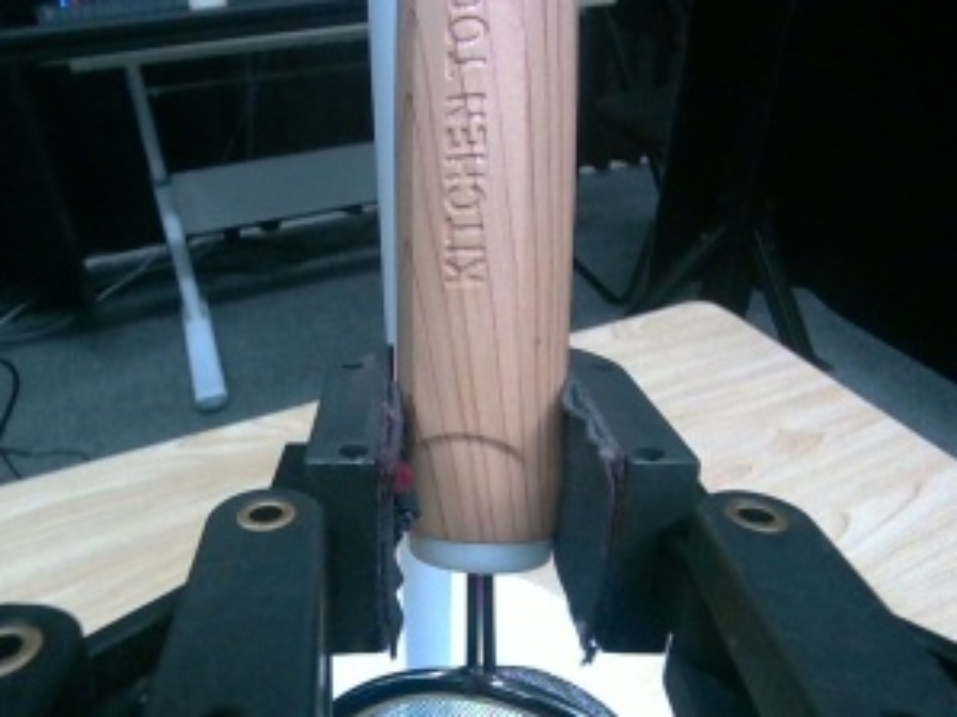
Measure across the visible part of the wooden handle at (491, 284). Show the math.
True size ≈ 2.3 cm
Edges: (398, 284), (568, 284)
Size in pixels = 568 - 398 = 170 px
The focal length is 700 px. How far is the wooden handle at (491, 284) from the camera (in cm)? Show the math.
Distance from the camera = focal length · true size / size in pixels = 700 · 2.3 / 170 = 9.5 cm
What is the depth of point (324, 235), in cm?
214.0
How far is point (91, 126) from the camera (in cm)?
181.7
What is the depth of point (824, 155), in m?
1.340
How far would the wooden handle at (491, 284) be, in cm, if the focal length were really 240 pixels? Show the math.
Distance from the camera = focal length · true size / size in pixels = 240 · 2.3 / 170 = 3.2 cm
